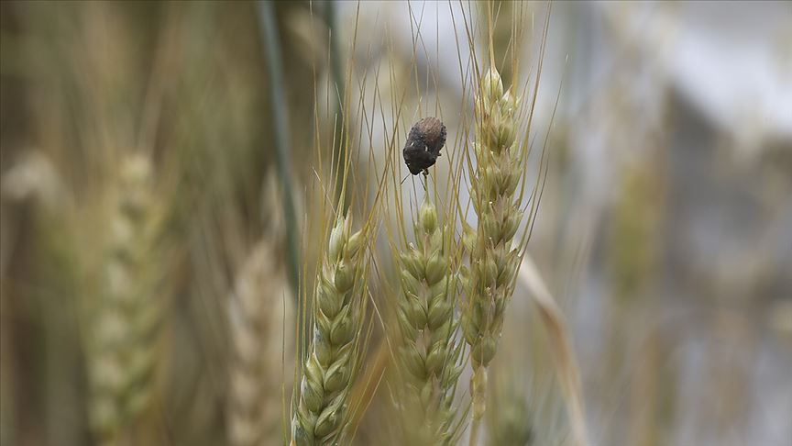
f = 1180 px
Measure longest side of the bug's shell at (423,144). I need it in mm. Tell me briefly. At its longest, the bug's shell at (423,144) measures roughly 12 millimetres.
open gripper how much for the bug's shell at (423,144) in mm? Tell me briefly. A grasp on the bug's shell at (423,144) requires a jaw opening of about 7 millimetres.
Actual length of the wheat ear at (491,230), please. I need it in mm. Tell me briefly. In real life, the wheat ear at (491,230) is about 69 millimetres long.
